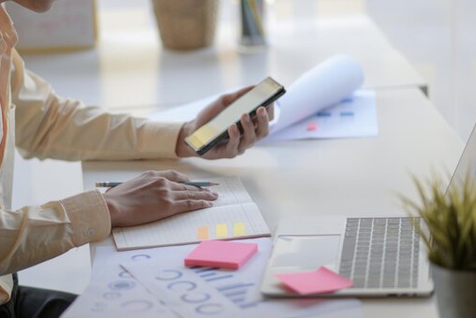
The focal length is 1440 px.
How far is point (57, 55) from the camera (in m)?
2.90
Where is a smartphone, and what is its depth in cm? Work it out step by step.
Position in the image: (234, 115)
Edge pixels: (191, 147), (278, 82)
Span in the image = sqrt((278 - 191)^2 + (147 - 82)^2) = 109 px
Real span ≈ 15.6 cm
Depth = focal length * real span / span in the image = 1440 * 15.6 / 109 = 206.1 cm
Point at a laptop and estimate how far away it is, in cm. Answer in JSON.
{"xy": [374, 238], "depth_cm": 172.0}
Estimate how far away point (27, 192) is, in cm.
246.1
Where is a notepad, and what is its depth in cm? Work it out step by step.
Position in the image: (201, 220)
Edge pixels: (114, 241), (256, 207)
Span in the image = sqrt((256 - 114)^2 + (241 - 207)^2) = 146 px
Real span ≈ 18.2 cm
Depth = focal length * real span / span in the image = 1440 * 18.2 / 146 = 179.5 cm
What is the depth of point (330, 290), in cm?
158.3
